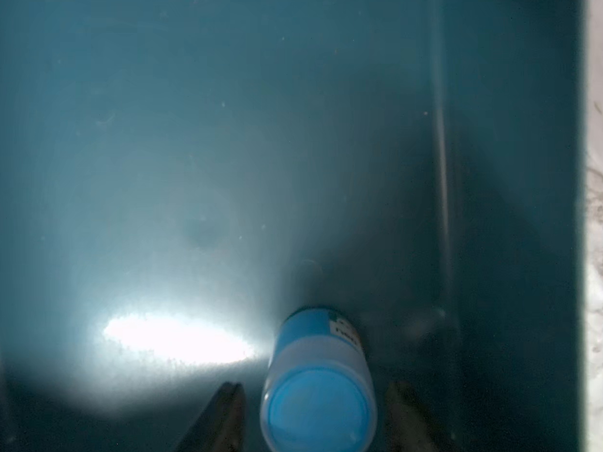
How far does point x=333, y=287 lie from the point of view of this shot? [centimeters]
Roughly 12.2cm.
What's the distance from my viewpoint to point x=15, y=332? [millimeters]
Point x=15, y=332 sits about 128mm away.
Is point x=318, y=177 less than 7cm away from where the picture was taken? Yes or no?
no
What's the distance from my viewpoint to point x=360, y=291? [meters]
Around 0.121m.
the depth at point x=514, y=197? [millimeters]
The depth is 78mm.
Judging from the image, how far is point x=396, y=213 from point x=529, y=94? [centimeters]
Just about 5.6cm.
